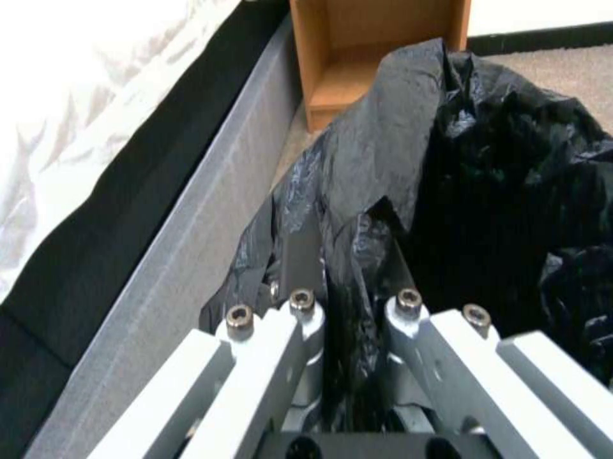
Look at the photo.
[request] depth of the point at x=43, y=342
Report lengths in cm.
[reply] 33.1
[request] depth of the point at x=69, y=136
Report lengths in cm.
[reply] 29.1
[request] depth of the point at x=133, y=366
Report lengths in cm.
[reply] 40.2
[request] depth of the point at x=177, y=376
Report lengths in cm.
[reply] 7.4
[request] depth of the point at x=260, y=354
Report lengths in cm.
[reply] 7.7
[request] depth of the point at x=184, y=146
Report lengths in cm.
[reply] 53.0
